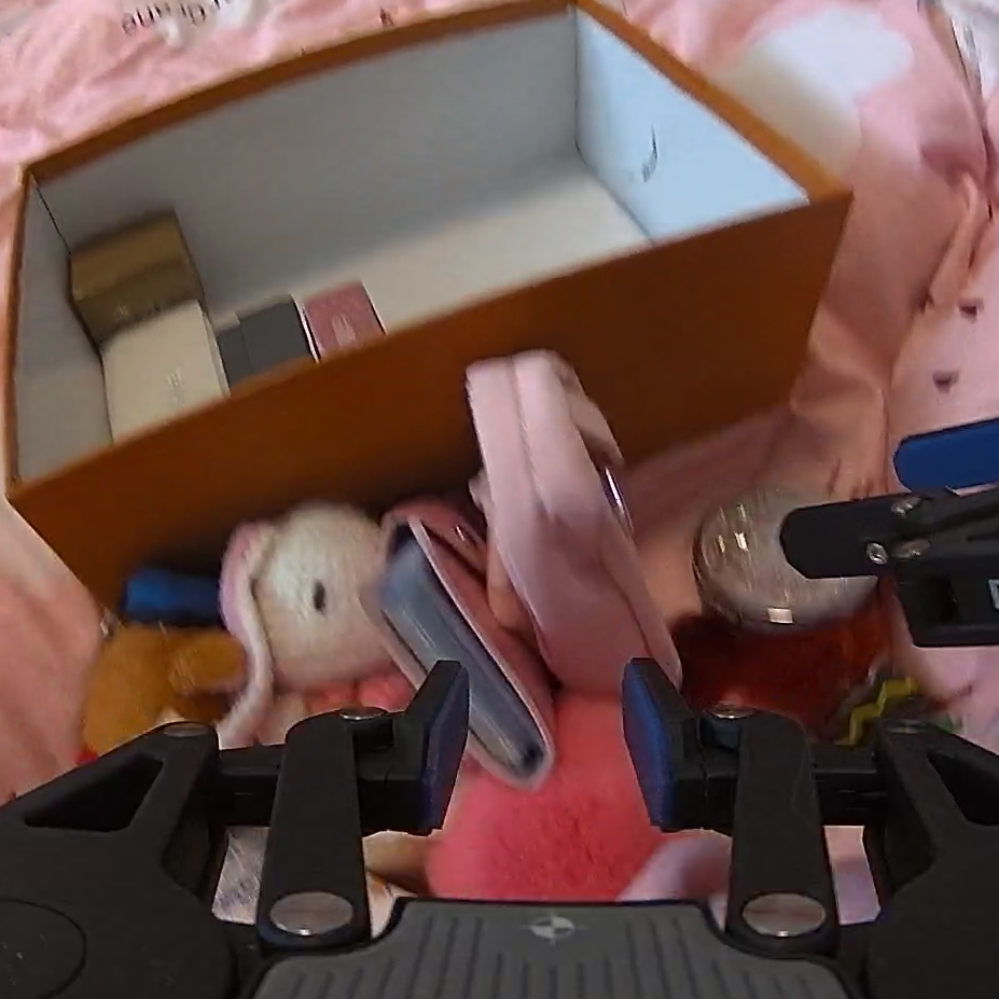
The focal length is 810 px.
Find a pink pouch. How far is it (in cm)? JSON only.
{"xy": [566, 525], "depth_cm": 19.6}
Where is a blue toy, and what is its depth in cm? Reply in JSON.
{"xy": [168, 594], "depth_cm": 22.5}
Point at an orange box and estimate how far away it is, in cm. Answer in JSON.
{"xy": [436, 371], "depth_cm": 23.7}
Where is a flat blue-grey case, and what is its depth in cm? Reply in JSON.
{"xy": [489, 689], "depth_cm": 20.0}
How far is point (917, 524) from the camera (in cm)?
15.1
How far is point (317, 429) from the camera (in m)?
0.233
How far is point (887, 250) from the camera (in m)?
0.331
